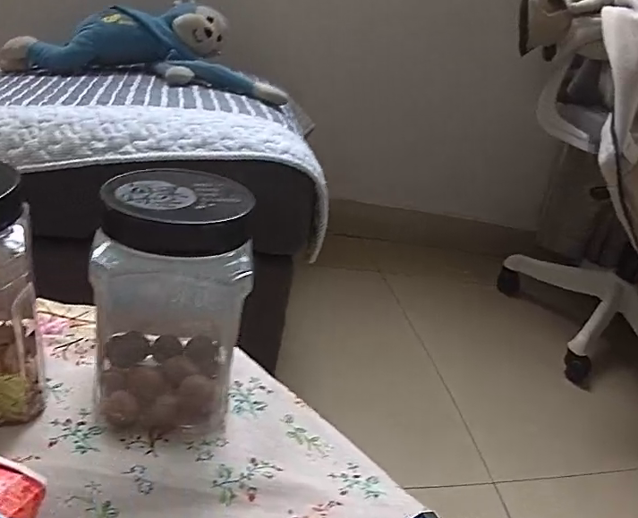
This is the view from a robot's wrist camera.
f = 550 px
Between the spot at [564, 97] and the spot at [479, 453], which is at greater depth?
The spot at [564, 97] is further away.
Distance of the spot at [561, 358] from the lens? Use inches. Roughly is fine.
About 44 inches.
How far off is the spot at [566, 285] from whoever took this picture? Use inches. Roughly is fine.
49 inches or so.
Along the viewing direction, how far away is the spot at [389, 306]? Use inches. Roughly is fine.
The camera is 44 inches from the spot at [389, 306].
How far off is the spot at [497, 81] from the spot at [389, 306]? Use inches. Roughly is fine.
roughly 25 inches
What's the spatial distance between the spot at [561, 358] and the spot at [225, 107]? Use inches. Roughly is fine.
34 inches or so.
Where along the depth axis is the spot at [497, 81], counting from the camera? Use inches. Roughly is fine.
Looks like 50 inches.
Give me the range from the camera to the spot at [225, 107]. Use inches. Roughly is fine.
Roughly 26 inches from the viewpoint.
